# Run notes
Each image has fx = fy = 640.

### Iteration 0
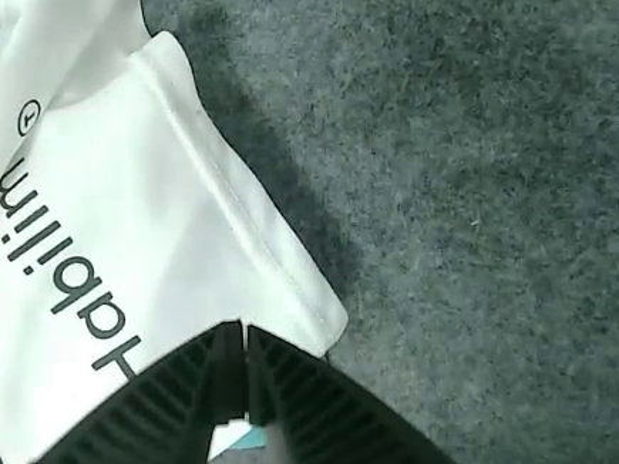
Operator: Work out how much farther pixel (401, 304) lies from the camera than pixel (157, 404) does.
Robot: 15.4 cm.
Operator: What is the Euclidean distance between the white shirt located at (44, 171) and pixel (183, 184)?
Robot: 4.2 cm.
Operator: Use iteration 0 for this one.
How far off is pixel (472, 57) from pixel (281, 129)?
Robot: 7.8 cm.

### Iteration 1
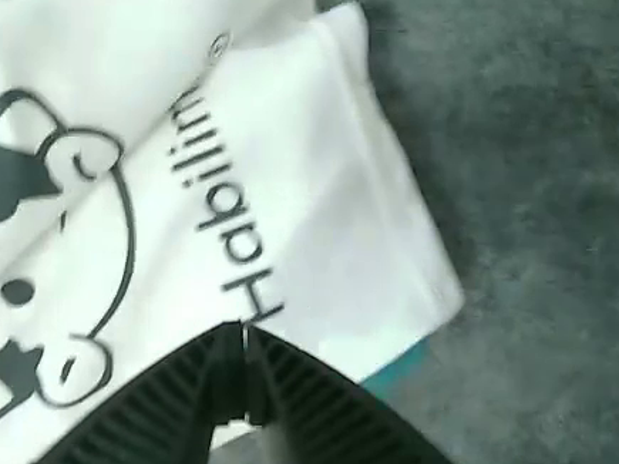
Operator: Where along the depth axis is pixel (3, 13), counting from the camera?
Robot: 17.4 cm.
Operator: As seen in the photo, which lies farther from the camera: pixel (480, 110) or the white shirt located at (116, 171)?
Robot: Pixel (480, 110).
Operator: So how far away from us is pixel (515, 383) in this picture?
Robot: 26.2 cm.

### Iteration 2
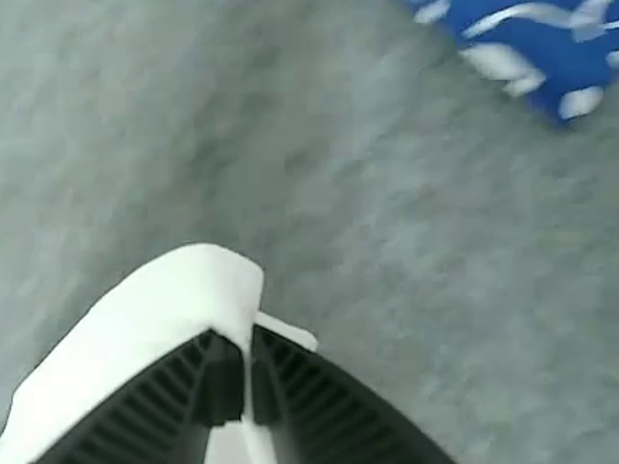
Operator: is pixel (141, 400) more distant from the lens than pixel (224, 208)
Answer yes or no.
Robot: No.

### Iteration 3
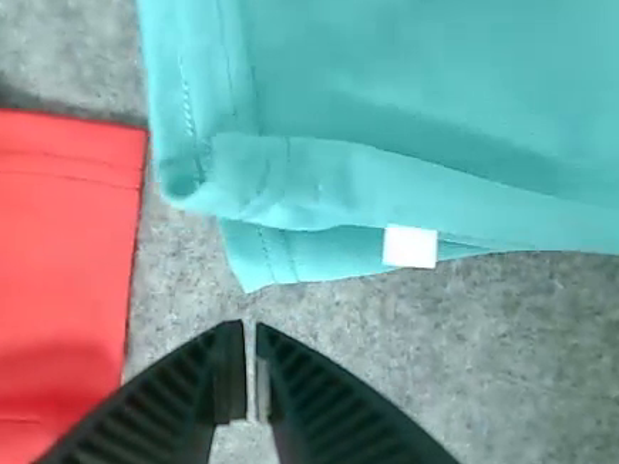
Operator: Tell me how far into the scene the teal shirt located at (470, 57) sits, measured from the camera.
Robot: 18.1 cm.
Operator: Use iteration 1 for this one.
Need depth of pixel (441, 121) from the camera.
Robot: 26.5 cm.
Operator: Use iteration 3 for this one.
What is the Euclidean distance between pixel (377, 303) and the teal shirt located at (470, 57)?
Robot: 8.0 cm.
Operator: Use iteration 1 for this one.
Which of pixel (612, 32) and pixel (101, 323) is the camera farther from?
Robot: Pixel (612, 32).
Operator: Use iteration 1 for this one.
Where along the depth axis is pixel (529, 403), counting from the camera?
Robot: 26.2 cm.
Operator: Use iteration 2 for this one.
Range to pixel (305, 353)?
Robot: 12.1 cm.
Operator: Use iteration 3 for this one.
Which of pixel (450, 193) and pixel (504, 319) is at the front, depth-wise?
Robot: Pixel (450, 193).
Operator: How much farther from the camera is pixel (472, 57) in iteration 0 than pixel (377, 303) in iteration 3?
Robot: 3.9 cm.
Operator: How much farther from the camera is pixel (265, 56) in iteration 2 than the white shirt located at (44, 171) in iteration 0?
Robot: 8.6 cm.
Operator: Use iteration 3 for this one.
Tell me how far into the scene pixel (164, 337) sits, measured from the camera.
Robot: 20.9 cm.
